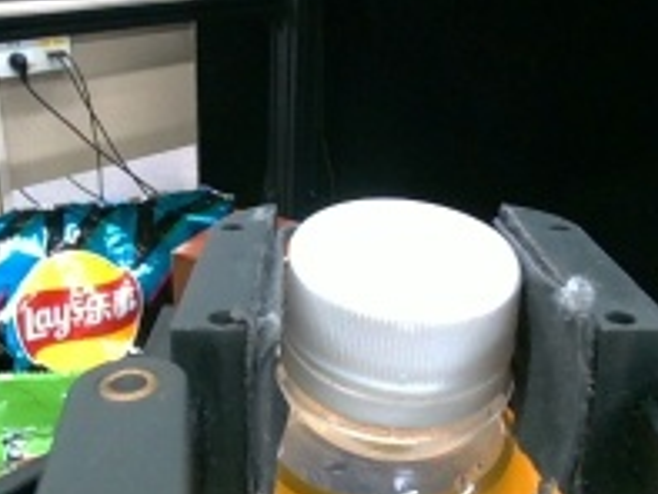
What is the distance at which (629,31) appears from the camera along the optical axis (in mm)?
1092

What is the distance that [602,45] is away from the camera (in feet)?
3.680

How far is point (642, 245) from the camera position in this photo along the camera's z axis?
3.904 ft

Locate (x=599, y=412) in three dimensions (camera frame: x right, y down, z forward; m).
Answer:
(0.028, 0.017, 0.076)

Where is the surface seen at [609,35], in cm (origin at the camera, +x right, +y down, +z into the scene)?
(43.7, -33.1, 111.0)

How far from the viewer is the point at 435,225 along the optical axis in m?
0.102

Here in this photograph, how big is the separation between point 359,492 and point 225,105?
142.6 centimetres

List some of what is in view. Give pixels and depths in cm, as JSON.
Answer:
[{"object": "orange juice bottle", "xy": [399, 478], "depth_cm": 8.7}]

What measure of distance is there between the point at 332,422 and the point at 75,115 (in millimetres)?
1693

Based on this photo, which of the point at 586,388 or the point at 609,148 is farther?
the point at 609,148

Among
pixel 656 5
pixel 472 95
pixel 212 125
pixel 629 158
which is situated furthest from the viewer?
pixel 212 125

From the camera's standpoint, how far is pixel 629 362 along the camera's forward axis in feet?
0.245

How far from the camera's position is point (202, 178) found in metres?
1.514

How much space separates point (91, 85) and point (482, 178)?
91.5 cm

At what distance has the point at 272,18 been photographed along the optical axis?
1.403 meters

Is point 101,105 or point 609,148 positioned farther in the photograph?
point 101,105

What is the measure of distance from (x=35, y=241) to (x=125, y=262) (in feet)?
0.136

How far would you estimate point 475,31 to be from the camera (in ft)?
4.065
